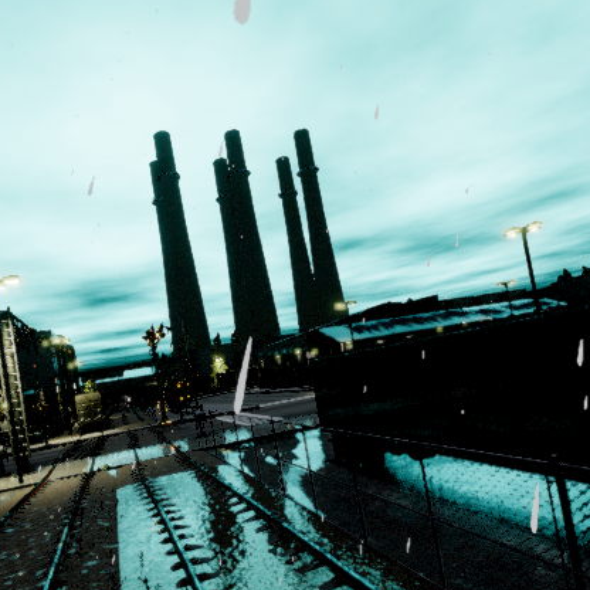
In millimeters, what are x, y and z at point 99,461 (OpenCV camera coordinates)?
(-10488, 9100, 22265)

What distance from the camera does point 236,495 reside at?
38.3 ft

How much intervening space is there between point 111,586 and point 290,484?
262 inches

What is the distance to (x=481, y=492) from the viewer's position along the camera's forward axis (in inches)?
439

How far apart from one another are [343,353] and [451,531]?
6.79 meters

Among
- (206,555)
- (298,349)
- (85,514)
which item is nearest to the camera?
(206,555)

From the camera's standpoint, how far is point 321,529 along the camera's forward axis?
28.9 ft

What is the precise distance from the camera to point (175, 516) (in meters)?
10.6

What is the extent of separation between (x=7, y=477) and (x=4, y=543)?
1424cm

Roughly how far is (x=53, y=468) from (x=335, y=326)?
154ft

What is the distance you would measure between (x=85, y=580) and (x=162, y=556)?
1.47 meters

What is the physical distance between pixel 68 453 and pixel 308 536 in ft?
90.6

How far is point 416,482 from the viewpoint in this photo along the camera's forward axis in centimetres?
1264

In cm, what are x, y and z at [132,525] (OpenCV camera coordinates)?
(-420, 604, 1059)

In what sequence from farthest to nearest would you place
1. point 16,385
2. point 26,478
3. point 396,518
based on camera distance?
1. point 16,385
2. point 26,478
3. point 396,518

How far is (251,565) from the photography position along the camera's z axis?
731cm

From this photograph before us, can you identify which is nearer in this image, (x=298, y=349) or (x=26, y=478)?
(x=26, y=478)

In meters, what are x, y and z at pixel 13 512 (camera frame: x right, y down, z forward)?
(-9.15, 7.15, 12.89)

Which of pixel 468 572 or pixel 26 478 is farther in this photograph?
pixel 26 478

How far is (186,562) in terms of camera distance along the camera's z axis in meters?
7.21

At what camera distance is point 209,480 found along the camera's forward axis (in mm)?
14323

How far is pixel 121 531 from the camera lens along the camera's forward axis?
9.68 meters

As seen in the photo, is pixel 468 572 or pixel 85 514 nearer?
pixel 468 572
